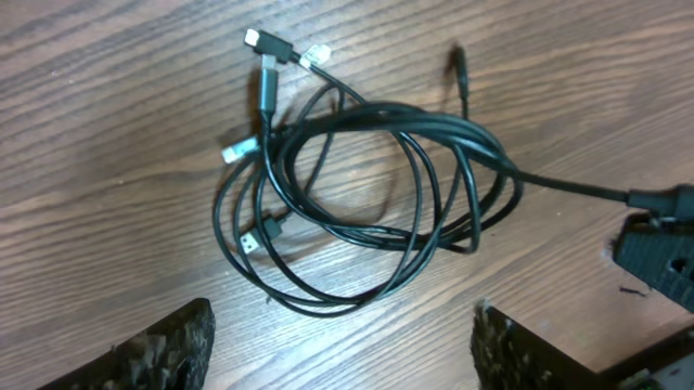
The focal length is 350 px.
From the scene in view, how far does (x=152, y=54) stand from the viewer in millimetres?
195

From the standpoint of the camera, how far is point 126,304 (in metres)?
0.230

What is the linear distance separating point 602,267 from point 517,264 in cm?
11.0

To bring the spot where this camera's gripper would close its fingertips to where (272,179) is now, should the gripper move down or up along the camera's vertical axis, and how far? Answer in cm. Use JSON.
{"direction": "up", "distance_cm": 4.4}

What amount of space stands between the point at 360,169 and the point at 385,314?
0.416 ft

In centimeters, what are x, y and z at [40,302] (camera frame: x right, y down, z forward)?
(-18.9, 6.6, 21.4)

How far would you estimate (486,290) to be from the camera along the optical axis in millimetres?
318

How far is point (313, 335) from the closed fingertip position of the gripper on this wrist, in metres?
0.200

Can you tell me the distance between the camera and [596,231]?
33.8cm

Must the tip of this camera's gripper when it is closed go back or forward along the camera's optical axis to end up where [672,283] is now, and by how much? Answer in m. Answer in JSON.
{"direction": "forward", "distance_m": 0.023}

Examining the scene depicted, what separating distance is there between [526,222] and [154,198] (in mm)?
292

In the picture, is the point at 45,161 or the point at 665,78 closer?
the point at 45,161

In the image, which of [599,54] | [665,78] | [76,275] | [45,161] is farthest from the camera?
[665,78]

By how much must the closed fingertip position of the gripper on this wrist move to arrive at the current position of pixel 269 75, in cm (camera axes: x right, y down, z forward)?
(-4.3, -10.0, 10.0)

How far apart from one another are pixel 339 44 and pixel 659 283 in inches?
7.78

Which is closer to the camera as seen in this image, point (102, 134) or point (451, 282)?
point (102, 134)

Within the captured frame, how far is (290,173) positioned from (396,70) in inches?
3.93

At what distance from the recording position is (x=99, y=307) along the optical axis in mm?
225

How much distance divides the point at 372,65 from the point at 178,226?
6.46 inches

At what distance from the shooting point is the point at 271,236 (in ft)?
0.783

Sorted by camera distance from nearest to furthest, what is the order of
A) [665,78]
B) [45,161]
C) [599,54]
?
[45,161] → [599,54] → [665,78]

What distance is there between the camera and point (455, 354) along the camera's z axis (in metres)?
0.330

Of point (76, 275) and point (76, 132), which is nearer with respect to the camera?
point (76, 132)

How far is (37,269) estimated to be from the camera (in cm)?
20.9

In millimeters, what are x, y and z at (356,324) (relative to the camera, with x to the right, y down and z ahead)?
(7, 105, 287)

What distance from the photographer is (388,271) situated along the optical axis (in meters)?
0.282

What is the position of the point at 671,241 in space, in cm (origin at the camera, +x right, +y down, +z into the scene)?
(10.5, 1.5, 11.3)
